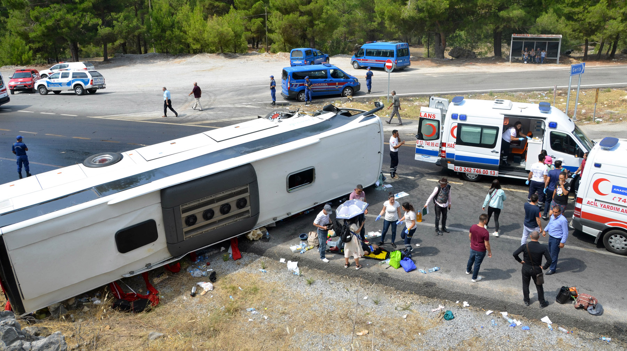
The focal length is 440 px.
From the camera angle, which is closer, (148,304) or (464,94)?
(148,304)

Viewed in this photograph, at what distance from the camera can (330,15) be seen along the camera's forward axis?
45.7m

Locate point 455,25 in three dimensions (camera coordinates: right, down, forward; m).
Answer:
(13.29, -14.02, 41.03)

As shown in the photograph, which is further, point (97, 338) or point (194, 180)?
point (194, 180)

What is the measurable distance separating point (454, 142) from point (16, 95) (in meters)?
32.3

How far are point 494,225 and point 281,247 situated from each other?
18.2 feet

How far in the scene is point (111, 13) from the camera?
47.5 metres

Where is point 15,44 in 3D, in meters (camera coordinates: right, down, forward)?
(-30.70, -13.51, 45.22)

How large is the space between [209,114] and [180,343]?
18385 mm

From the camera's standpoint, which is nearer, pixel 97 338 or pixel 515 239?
pixel 97 338

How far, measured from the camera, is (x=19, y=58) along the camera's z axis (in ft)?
152

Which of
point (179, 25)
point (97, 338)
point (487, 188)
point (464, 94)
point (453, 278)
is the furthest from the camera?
point (179, 25)

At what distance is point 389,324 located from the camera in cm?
820

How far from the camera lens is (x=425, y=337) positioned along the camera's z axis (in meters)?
7.84

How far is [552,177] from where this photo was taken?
11352mm

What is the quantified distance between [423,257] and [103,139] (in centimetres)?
1592

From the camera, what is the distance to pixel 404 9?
131 feet

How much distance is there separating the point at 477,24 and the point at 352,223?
36.4 m

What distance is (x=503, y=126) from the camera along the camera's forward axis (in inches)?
523

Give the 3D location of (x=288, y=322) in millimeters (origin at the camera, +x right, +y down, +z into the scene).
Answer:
(-469, 2802, 8375)

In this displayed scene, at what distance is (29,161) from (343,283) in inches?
575

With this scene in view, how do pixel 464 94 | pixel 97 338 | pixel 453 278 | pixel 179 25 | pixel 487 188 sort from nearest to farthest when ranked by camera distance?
1. pixel 97 338
2. pixel 453 278
3. pixel 487 188
4. pixel 464 94
5. pixel 179 25

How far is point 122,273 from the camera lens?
9.02 metres
